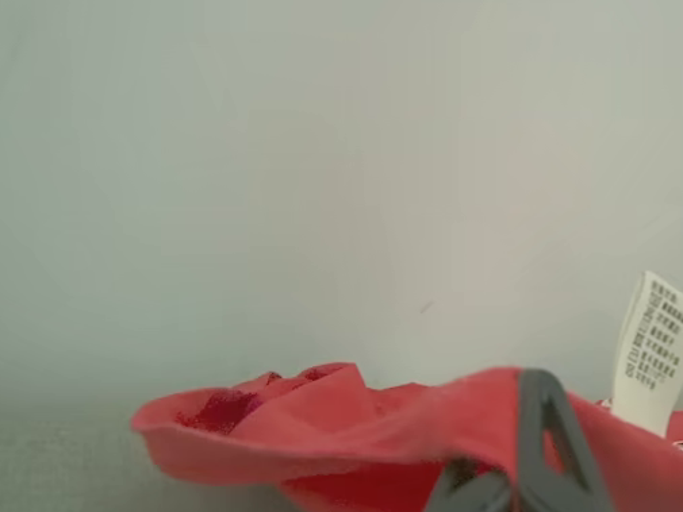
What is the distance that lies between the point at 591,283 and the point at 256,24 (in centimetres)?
31.5

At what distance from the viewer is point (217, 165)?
0.43 m

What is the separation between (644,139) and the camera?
48.8 centimetres

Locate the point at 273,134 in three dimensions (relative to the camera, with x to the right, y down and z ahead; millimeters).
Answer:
(-37, -70, 427)

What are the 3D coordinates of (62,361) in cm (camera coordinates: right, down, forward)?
(-16.8, 6.8, 44.6)

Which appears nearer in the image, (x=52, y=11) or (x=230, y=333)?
(x=52, y=11)

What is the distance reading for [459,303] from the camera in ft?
1.66

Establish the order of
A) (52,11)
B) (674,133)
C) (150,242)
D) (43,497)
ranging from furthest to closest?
(674,133), (150,242), (52,11), (43,497)

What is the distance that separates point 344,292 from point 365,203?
2.57 inches

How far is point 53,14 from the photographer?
381 millimetres

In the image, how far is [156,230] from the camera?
0.43m

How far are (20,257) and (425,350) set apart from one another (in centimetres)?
26.7

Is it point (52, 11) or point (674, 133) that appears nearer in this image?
point (52, 11)

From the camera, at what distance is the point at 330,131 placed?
0.43 meters

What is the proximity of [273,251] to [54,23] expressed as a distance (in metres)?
0.16

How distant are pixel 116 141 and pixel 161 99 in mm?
34

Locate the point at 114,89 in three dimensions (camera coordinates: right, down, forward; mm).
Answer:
(-115, -85, 399)

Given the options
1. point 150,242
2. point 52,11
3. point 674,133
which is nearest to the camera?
point 52,11

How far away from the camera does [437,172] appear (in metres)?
0.46

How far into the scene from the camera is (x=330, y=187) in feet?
1.47

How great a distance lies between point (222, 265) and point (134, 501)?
0.574 feet

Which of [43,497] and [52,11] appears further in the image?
[52,11]

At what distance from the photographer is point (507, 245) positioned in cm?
49.5
